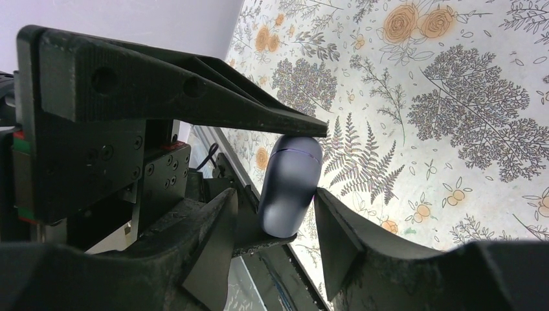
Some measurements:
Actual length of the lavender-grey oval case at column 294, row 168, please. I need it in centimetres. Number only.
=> 6
